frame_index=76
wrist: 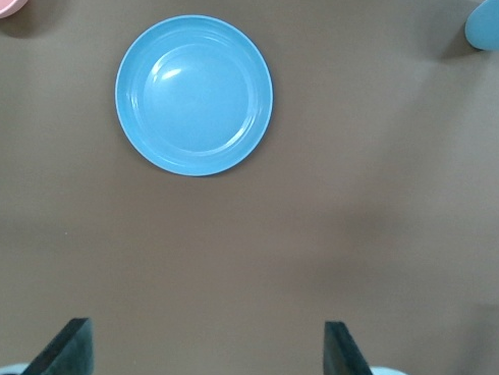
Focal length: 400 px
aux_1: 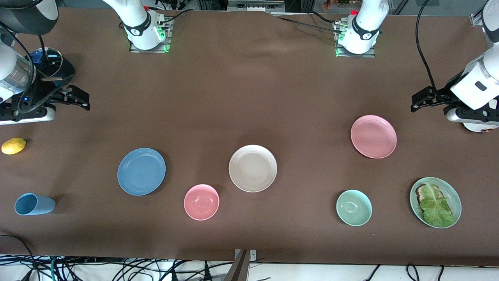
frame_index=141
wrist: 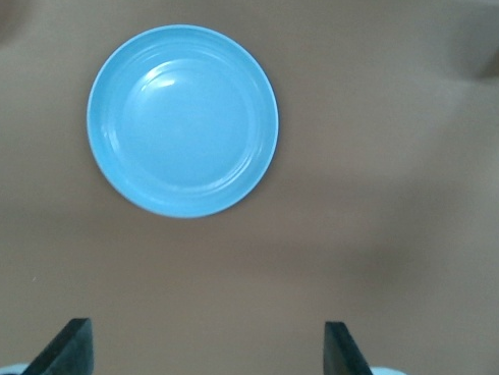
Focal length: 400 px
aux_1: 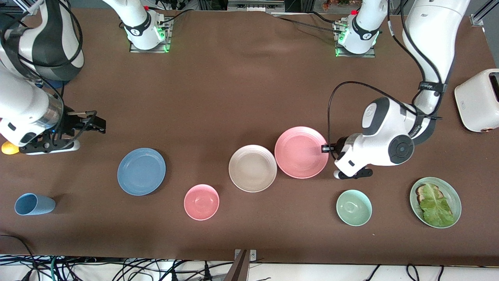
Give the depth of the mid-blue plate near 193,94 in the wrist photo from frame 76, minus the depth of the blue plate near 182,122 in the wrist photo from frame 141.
3.4 in

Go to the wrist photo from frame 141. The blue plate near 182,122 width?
8.0 in

